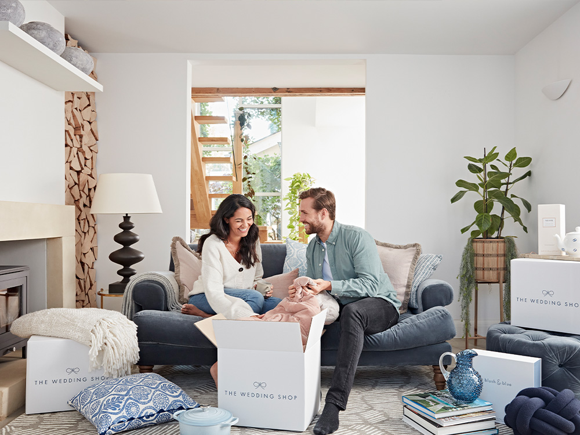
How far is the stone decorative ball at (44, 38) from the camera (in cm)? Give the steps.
Edge pixels: (22, 24), (63, 52)
True span: about 26.9 cm
Span in pixels = sqrt((63 - 22)^2 + (52 - 24)^2) = 50 px
Focal length: about 470 px
Depth = focal length * true span / span in pixels = 470 * 26.9 / 50 = 252.9 cm
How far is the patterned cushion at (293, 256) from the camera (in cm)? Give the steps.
Edge pixels: (288, 237), (285, 273)
True span: about 23.5 cm
Span in pixels = sqrt((288 - 285)^2 + (273 - 237)^2) = 36 px
Depth = focal length * true span / span in pixels = 470 * 23.5 / 36 = 306.8 cm
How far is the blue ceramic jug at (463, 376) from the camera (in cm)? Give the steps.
Edge pixels: (465, 349), (465, 403)
True span: about 23.0 cm
Span in pixels = 403 - 349 = 54 px
Depth = focal length * true span / span in pixels = 470 * 23.0 / 54 = 200.2 cm
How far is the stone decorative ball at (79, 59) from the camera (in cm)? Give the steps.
Edge pixels: (65, 48), (93, 68)
True span: about 21.9 cm
Span in pixels = sqrt((93 - 65)^2 + (68 - 48)^2) = 34 px
Depth = focal length * true span / span in pixels = 470 * 21.9 / 34 = 302.7 cm
